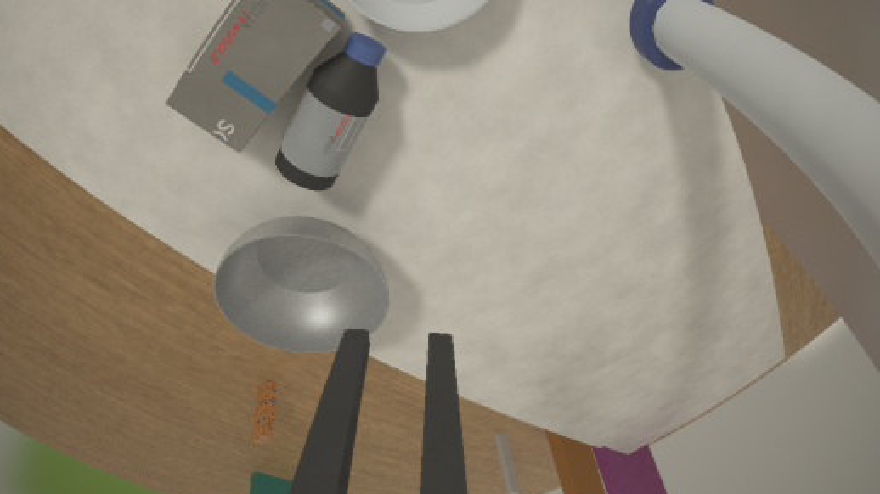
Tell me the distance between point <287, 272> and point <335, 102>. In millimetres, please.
236
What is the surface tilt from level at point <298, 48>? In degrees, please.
0
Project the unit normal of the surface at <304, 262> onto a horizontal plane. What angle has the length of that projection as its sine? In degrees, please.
0
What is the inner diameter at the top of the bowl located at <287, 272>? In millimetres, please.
172
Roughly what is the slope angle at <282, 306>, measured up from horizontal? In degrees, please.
48
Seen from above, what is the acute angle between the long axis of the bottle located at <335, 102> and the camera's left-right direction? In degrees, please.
59
